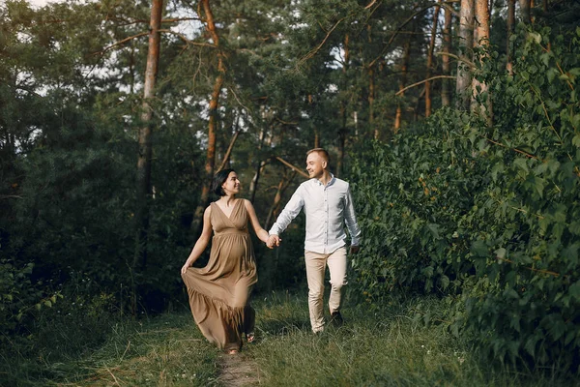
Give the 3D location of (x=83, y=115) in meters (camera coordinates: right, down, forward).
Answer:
(-3.77, -1.42, 12.17)

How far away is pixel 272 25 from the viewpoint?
23.6 metres

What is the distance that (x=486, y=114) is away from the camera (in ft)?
25.7

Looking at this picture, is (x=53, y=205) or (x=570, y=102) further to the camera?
(x=53, y=205)

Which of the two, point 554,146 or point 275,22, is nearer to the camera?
point 554,146

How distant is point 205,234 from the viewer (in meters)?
7.90

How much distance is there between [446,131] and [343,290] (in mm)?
2588

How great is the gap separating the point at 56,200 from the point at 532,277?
890 cm

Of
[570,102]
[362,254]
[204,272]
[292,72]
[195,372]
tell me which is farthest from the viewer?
[292,72]

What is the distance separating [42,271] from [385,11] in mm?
16194

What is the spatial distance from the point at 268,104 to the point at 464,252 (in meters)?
19.2

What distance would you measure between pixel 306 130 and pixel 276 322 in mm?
14551

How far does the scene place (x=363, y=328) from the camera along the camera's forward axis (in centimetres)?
717

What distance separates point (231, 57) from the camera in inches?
670

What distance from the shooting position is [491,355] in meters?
5.24

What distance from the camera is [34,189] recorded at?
10.9 m

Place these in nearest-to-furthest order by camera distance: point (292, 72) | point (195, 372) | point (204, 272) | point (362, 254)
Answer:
1. point (195, 372)
2. point (204, 272)
3. point (362, 254)
4. point (292, 72)

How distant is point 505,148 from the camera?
526cm

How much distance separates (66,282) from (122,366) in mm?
6139

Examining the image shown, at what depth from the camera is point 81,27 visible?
1589cm

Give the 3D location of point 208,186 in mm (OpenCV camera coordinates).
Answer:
(-2214, -196, 18047)

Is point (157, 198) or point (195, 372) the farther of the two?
point (157, 198)

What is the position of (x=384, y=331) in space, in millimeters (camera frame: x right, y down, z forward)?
(985, 1439, 6957)
